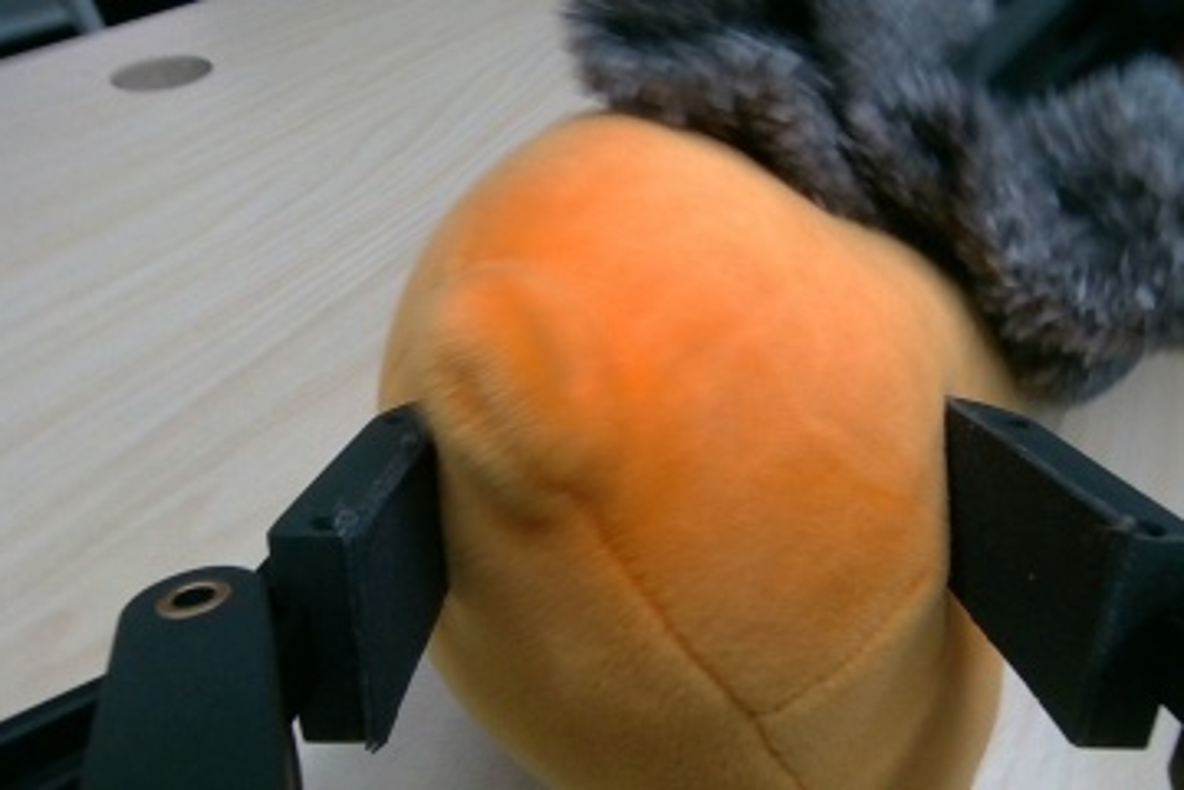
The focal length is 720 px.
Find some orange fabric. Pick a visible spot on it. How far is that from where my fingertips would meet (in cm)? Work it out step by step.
Where the fingertips would meet: pixel (692, 442), depth ≈ 11.4 cm
Orange fabric: pixel (682, 353), depth ≈ 7.8 cm
Forward = object depth - fingertip depth = 7.8 - 11.4 = -3.6 cm
Right of the fingertips ≈ -0.4 cm
Down from the fingertips ≈ -1.2 cm
Straight-line distance = sqrt(forward^2 + right^2 + down^2) = sqrt((-3.6)^2 + (-0.4)^2 + (-1.2)^2) = 3.8 cm
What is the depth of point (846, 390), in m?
0.080
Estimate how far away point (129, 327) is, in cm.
23.6
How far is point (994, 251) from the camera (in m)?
0.115
